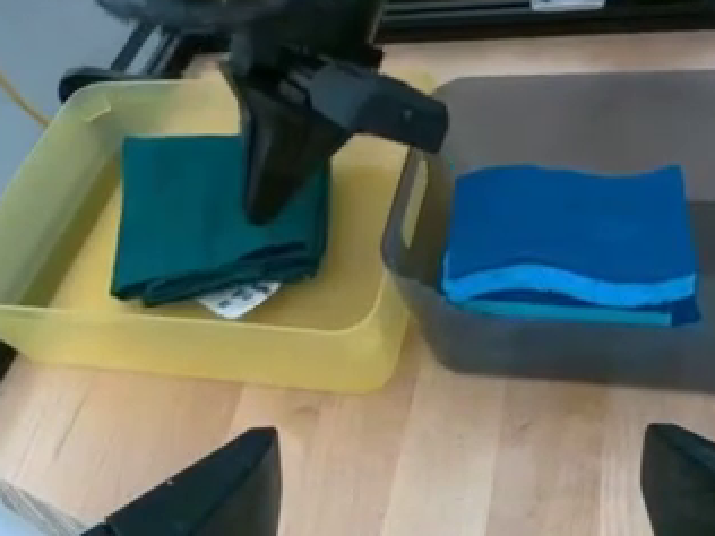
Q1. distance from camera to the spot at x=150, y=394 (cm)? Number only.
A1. 41.1

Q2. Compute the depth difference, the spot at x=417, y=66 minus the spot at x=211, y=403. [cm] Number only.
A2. 14.9

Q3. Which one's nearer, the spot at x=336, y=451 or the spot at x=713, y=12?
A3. spot at x=336, y=451

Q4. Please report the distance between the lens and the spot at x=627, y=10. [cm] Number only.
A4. 50.8

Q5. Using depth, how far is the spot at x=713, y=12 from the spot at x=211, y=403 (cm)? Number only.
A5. 41.1

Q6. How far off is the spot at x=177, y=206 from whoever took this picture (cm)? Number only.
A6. 44.5

